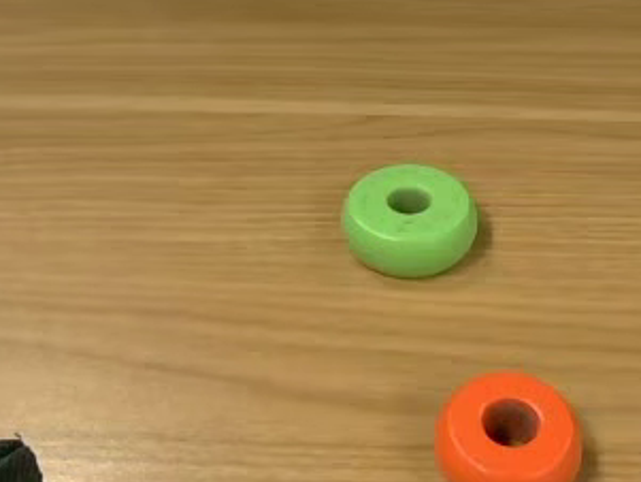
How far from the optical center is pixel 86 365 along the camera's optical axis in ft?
0.981

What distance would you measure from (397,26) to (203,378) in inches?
10.36

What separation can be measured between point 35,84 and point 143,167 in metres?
0.103

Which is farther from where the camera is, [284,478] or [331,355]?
[331,355]

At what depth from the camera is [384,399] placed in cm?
27.7

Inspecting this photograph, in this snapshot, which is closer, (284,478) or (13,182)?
(284,478)

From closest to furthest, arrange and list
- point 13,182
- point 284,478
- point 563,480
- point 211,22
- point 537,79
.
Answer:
point 563,480 → point 284,478 → point 13,182 → point 537,79 → point 211,22

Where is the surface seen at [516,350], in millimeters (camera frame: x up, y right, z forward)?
(-39, 69, 288)

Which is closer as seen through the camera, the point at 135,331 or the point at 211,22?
the point at 135,331

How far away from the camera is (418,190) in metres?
0.328

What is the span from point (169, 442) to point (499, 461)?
0.105 metres

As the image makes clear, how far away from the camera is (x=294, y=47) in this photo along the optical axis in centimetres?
46.1

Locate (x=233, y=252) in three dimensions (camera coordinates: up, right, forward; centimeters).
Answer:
(-0.4, -3.4, 33.8)

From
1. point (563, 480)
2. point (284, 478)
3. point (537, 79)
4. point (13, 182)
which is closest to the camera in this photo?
point (563, 480)

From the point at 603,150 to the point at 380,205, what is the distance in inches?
4.86

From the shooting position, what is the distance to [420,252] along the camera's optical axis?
30.8cm

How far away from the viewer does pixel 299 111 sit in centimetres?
41.2

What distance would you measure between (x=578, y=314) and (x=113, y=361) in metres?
0.165

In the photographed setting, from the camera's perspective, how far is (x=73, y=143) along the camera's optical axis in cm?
40.2

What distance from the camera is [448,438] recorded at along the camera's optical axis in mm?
242

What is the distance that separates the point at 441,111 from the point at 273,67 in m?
0.098

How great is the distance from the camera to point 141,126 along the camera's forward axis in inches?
16.14

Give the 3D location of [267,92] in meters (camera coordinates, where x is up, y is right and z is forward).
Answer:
(0.076, -0.026, 0.426)
